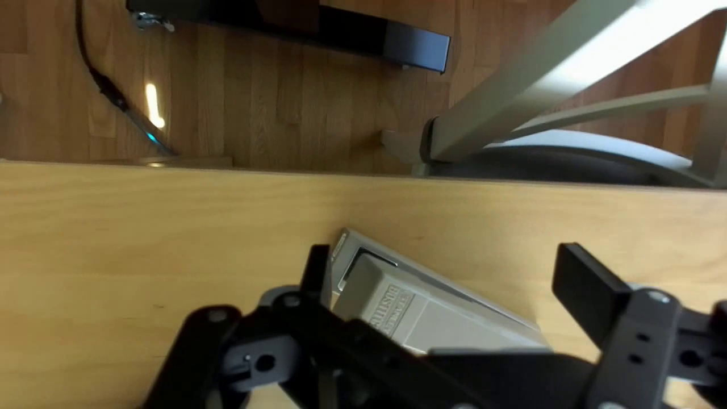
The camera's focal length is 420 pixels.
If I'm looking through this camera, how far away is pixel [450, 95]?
Approximately 99.0 cm.
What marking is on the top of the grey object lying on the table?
raised lettering
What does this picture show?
A black gripper is over a light wooden table with a grey object on it, and a wooden floor is visible beyond the edge.
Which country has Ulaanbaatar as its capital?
Mongolia
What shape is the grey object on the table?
It is a long, blocky shape with straight sides.
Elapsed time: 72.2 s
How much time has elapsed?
The elapsed time is 72.2 seconds.
